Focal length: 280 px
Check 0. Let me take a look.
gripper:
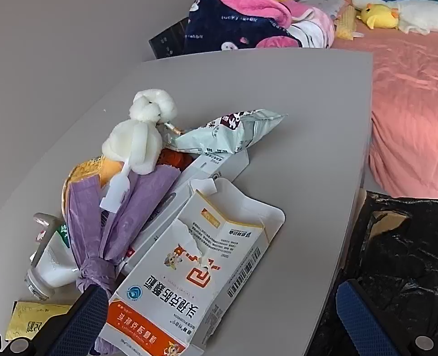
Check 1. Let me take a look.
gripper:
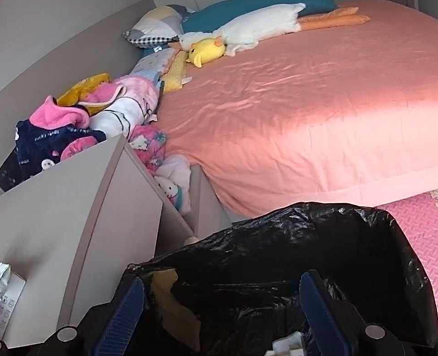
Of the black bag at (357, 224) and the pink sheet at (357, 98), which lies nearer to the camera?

the black bag

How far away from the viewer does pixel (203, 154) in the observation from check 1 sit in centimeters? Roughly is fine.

86 centimetres

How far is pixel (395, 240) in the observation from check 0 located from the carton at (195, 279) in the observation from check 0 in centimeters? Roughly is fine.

31 centimetres

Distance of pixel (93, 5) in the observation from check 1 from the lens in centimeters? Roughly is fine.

133 centimetres

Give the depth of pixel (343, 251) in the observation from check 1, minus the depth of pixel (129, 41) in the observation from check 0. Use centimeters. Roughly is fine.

-24 centimetres

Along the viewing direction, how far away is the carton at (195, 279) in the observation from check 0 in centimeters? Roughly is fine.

18 centimetres

